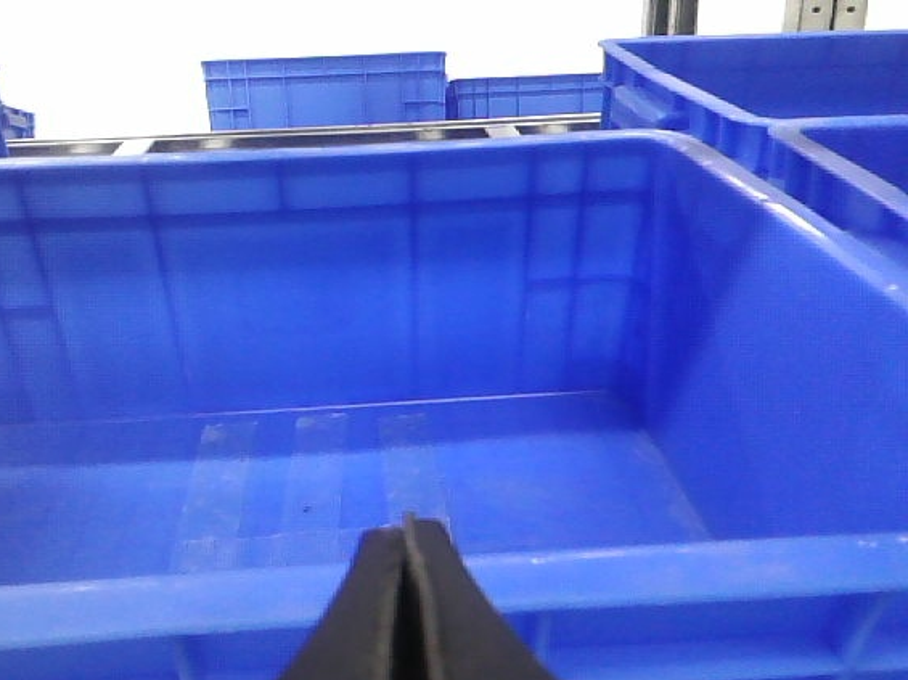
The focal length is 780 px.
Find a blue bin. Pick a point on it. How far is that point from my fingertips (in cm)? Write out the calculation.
Where the fingertips would meet: pixel (404, 582), depth ≈ 11.7 cm
Blue bin: pixel (378, 87), depth ≈ 109.3 cm
Ahead = object depth - fingertip depth = 109.3 - 11.7 = 97.6 cm
Right of the fingertips ≈ -3.1 cm
Down from the fingertips ≈ -42.1 cm
Total distance = √(ahead² + right² + down²) = √(97.6² + (-3.1)² + (-42.1)²) = 106.3 cm
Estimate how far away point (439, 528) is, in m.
0.110
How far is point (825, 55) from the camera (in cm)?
64.5
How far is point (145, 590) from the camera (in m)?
0.143
